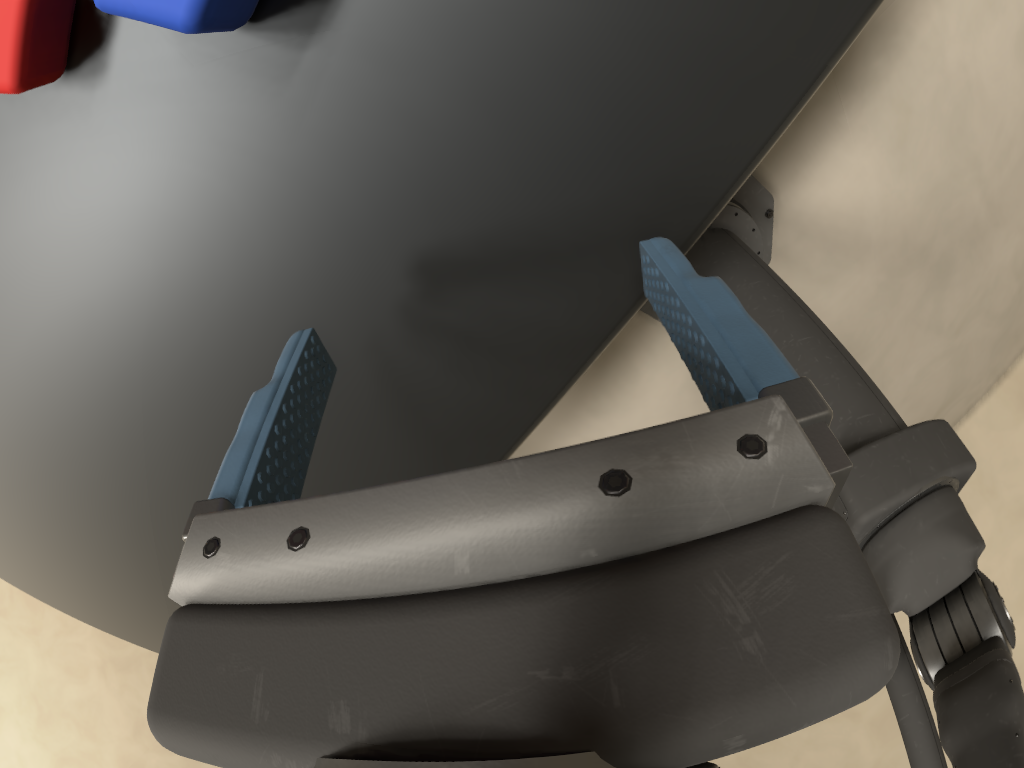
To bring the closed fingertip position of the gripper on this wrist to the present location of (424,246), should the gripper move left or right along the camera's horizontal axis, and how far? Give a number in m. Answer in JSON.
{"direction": "left", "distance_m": 0.022}

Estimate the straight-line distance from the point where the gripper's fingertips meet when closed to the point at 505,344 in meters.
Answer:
0.06

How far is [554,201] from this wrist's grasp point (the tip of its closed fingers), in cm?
5.4

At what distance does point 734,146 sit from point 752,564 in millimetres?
167

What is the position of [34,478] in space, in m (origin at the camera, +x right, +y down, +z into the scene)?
(-0.422, 0.084, 0.257)

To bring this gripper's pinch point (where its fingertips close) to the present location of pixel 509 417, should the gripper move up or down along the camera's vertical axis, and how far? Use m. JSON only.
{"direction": "down", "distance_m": 0.043}

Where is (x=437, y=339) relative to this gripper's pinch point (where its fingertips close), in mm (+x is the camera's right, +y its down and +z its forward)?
(-21, 6, 54)

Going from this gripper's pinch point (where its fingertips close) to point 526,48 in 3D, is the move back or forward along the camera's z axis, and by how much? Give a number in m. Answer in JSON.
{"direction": "back", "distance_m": 0.023}

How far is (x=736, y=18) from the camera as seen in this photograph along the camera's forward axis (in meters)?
0.12

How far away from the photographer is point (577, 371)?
0.23 meters

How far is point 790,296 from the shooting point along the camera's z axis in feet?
2.31

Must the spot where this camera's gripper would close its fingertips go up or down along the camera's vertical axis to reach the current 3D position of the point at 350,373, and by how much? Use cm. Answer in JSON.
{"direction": "down", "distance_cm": 2.0}

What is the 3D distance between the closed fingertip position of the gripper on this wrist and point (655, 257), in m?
0.06

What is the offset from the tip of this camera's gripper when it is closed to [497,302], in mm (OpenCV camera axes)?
(6, -9, 44)

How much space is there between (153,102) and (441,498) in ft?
0.60

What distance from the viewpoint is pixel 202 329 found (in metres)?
0.19

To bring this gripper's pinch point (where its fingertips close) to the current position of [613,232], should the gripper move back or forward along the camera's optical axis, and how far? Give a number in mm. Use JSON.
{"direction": "forward", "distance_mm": 26}

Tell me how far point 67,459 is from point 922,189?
1.87 m

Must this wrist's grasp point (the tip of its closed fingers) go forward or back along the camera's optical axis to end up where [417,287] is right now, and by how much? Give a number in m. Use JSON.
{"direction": "forward", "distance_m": 0.036}

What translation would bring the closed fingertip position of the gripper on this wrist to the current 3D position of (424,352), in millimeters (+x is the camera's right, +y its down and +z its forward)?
(-28, 11, 58)
